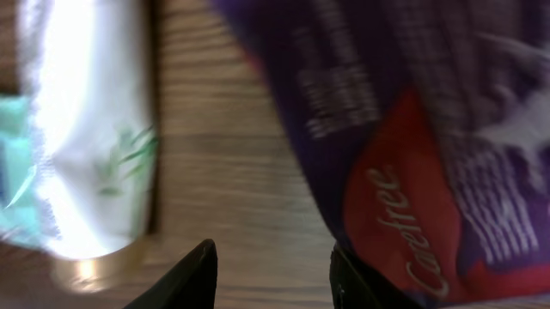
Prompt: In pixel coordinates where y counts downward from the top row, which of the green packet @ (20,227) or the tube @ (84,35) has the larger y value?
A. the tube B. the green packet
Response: B. the green packet

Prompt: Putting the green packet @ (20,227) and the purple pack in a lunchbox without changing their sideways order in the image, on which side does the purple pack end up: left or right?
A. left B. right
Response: B. right

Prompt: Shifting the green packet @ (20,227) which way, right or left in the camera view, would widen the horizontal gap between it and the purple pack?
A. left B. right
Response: A. left

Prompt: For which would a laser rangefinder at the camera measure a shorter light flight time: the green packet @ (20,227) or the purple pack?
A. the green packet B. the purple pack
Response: B. the purple pack

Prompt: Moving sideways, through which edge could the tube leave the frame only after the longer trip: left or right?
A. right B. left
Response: A. right

